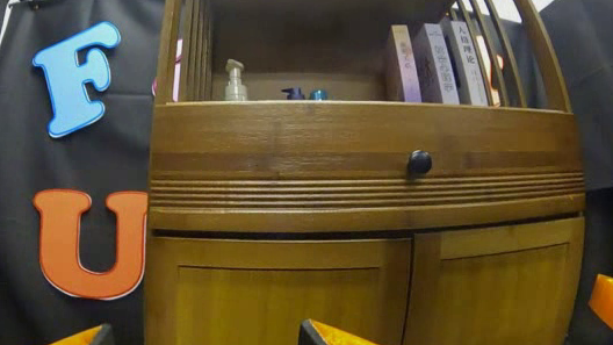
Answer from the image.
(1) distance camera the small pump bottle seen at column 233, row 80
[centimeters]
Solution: 72.8 centimeters.
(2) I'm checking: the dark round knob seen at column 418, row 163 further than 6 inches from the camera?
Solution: Yes
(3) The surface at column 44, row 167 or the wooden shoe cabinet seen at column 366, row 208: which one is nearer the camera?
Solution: I'd say the wooden shoe cabinet seen at column 366, row 208.
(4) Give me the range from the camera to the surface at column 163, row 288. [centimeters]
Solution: Looks like 32.8 centimeters.
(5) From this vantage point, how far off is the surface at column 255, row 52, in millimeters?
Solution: Estimated at 805 millimeters.
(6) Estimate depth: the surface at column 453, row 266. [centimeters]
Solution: Roughly 38.5 centimeters from the viewpoint.
